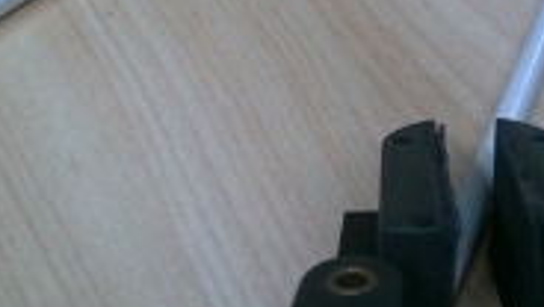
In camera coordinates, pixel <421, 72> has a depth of 0.117 meters.
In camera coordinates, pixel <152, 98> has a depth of 0.130 meters.
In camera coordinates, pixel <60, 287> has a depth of 0.124 meters.
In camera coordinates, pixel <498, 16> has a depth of 0.116 meters.
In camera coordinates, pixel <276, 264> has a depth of 0.115 meters.
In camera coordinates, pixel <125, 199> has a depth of 0.126 meters.
